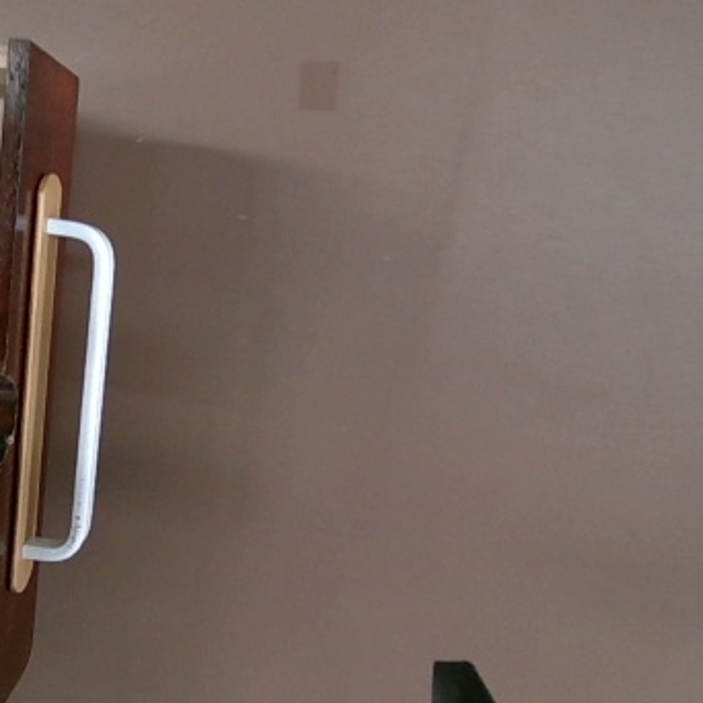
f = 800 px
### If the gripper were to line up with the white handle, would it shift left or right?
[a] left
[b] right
[a] left

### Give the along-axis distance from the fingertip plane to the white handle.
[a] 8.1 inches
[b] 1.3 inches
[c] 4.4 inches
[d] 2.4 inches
[a] 8.1 inches

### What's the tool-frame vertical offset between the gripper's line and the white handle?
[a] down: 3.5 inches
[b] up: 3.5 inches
[b] up: 3.5 inches

